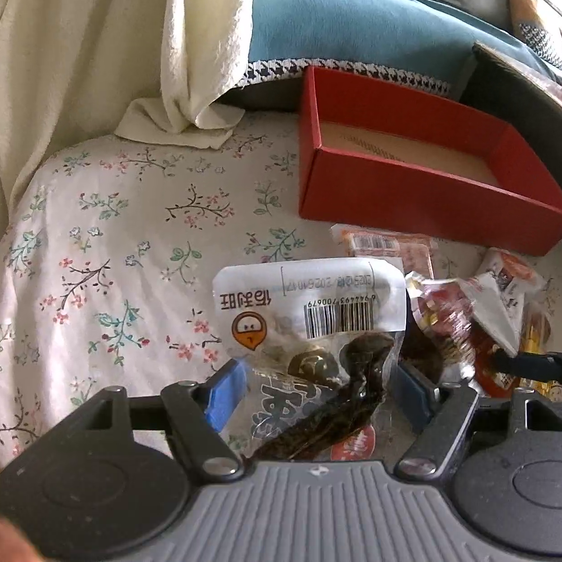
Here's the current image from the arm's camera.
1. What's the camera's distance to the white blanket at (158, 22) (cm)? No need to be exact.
Approximately 21 cm.
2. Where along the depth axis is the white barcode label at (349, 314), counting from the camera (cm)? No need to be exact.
Roughly 13 cm.
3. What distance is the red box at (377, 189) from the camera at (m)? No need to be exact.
About 0.24 m from the camera.
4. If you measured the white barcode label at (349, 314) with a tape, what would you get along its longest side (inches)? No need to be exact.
That's around 1 in.
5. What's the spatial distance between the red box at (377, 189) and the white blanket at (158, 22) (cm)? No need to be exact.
Close to 25 cm.
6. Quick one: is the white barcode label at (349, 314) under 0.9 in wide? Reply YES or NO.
YES
